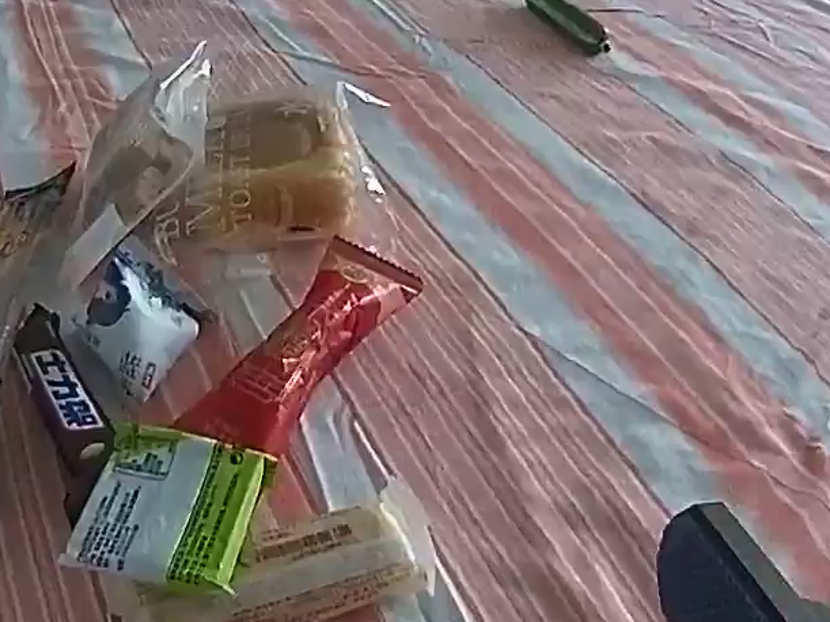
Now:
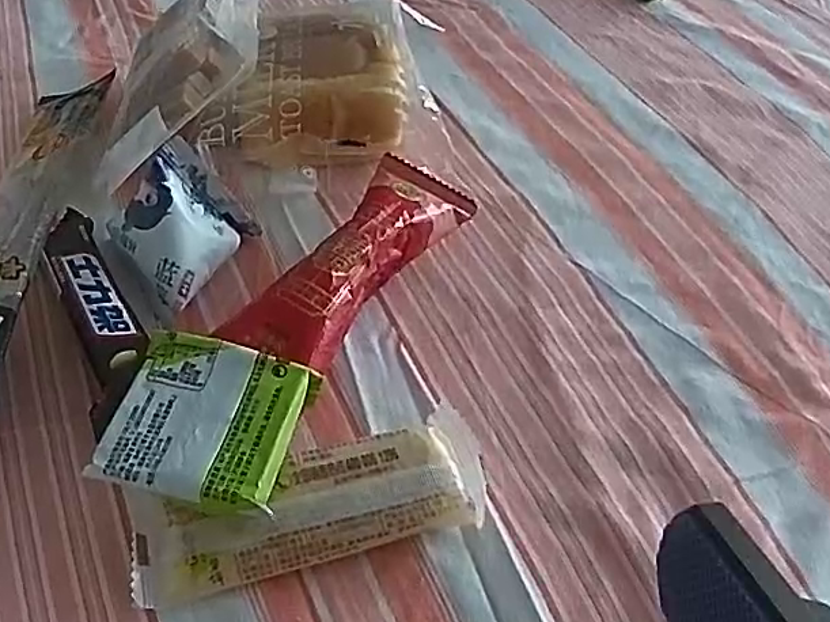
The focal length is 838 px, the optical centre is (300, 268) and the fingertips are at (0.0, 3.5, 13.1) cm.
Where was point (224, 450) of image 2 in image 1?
[187, 535]
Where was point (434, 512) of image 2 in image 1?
[387, 582]
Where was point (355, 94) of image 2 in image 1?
[302, 180]
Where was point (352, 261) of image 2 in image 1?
[303, 347]
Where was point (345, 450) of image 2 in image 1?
[302, 527]
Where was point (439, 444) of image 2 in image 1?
[390, 518]
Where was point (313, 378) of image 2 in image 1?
[268, 462]
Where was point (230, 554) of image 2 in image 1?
out of view
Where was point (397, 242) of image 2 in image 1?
[346, 324]
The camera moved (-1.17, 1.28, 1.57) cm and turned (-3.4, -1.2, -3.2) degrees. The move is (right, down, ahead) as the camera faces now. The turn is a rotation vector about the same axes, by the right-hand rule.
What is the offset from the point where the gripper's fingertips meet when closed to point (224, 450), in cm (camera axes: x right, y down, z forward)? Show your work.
Same point in image 1: (187, 535)
Lens distortion: too large to triangulate
Estimated depth ~ 22.4 cm
Right of the camera ~ -2.1 cm
Down from the camera ~ 5.0 cm
From the fingertips = (right, down, depth) - fingertips = (-2.1, 5.0, 22.4) - (0.0, 3.5, 13.1) = (-2.1, 1.5, 9.3) cm
Between the fingers? no
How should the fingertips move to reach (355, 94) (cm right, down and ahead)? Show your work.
Same point in image 1: (302, 180)
Lens distortion: too large to triangulate
Estimated depth ~ 32.9 cm
Right of the camera = (x - centre x) * depth / focal length = (355 - 300) * 32.9 / 838 = 2.2 cm
Down from the camera = (y - centre y) * depth / focal length = (94 - 268) * 32.9 / 838 = -6.8 cm
From the fingertips = (right, down, depth) - fingertips = (2.2, -6.8, 32.9) - (0.0, 3.5, 13.1) = (2.2, -10.3, 19.8) cm
Between the fingers? no
